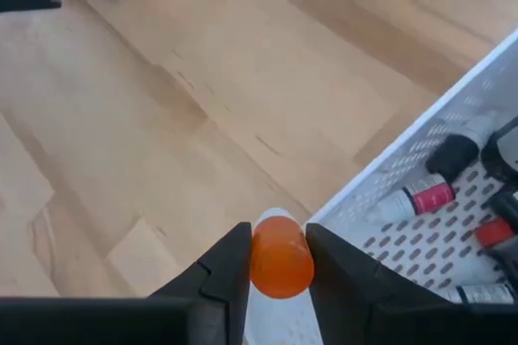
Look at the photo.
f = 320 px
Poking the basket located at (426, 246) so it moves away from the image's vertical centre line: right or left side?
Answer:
Left.
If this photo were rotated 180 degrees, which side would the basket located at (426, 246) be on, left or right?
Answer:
Left.
